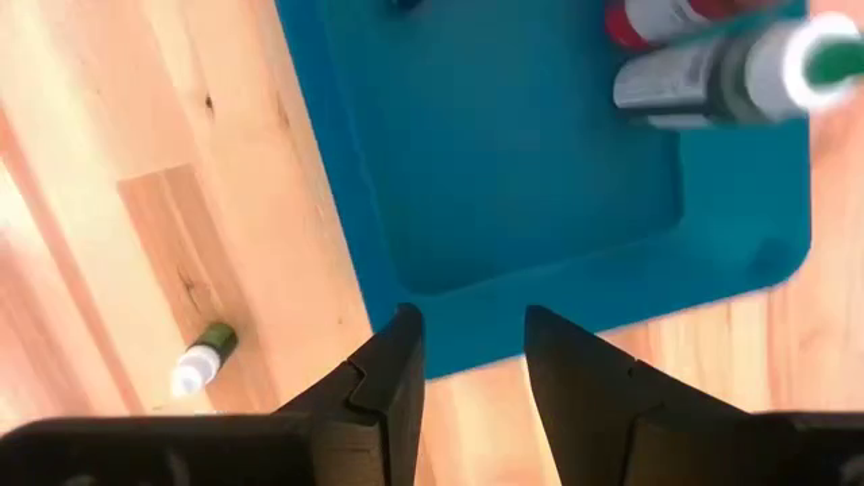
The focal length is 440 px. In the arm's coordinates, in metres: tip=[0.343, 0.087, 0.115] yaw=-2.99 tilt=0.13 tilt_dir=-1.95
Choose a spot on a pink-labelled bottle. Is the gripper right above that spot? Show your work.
Pink-labelled bottle: pixel (645, 22)
Where the gripper would land: (438, 220)
Error right in the picture ~ 0.085 m
Error up in the picture ~ 0.091 m
Picture right, in the arm's axes = (cos(yaw), sin(yaw)) = (cos(-2.99), sin(-2.99)) = (-0.989, -0.151)
Picture up, in the arm's axes = (-sin(yaw), cos(yaw)) = (0.151, -0.989)
Move = error right * picture right + error up * picture up = 0.085 * (-0.989, -0.151) + 0.091 * (0.151, -0.989) = (-0.070, -0.103) m
Goal = tip + move = (0.343, 0.087) + (-0.070, -0.103) = (0.273, -0.016) m
Length of the move = sqrt((-0.070)**2 + (-0.103)**2) = 0.125 m
Lined up (within 0.02 m)? 0.125 >= 0.02, so no
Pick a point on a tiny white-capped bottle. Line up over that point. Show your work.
Tiny white-capped bottle: pixel (203, 359)
Where the gripper would land: (438, 220)
Error right in the picture ~ -0.113 m
Error up in the picture ~ -0.059 m
Picture right, in the arm's axes = (cos(yaw), sin(yaw)) = (cos(-2.99), sin(-2.99)) = (-0.989, -0.151)
Picture up, in the arm's axes = (-sin(yaw), cos(yaw)) = (0.151, -0.989)
Move = error right * picture right + error up * picture up = -0.113 * (-0.989, -0.151) + (-0.059) * (0.151, -0.989) = (0.103, 0.075) m
Goal = tip + move = (0.343, 0.087) + (0.103, 0.075) = (0.446, 0.162) m
Length of the move = sqrt(0.103**2 + 0.075**2) = 0.127 m
Already lined up (within 0.02 m)? 0.127 >= 0.02, so no
